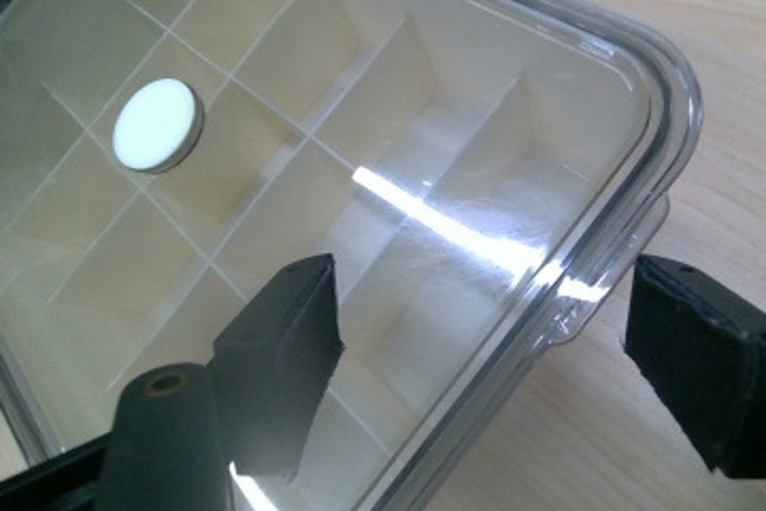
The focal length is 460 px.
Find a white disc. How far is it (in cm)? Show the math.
Location: (154, 124)
Endpoints: (136, 170), (181, 81)
Apparent size = √((181 − 136)² + (170 − 81)²) = 100 px
True size ≈ 3.5 cm
Depth = focal length × true size / apparent size = 460 × 3.5 / 100 = 16.1 cm
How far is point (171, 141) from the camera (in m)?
0.154
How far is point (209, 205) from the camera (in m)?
0.221
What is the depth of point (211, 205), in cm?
22.1
